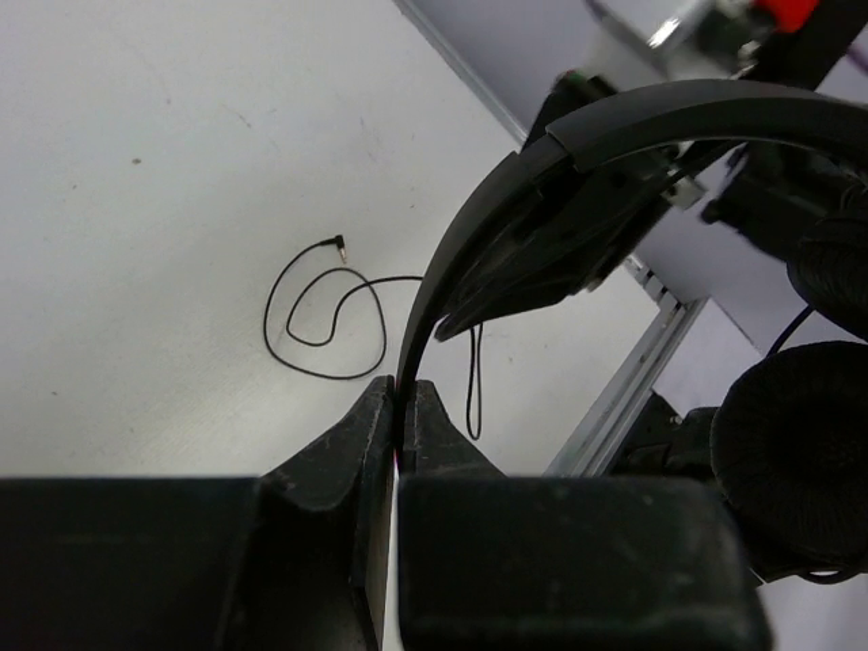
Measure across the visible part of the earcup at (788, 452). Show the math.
True size ~ 6.1 cm
Opposite edges: (788, 349), (788, 548)
Size in pixels = 548 - 349 = 199 px
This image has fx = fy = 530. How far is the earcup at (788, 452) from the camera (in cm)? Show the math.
Distance from the camera = focal length * true size / size in pixels = 530 * 6.1 / 199 = 16.2 cm
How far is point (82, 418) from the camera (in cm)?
39.9
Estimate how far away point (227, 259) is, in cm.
48.0
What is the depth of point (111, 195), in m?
0.455
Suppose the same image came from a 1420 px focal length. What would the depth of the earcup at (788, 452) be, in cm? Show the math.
Distance from the camera = focal length * true size / size in pixels = 1420 * 6.1 / 199 = 43.5 cm
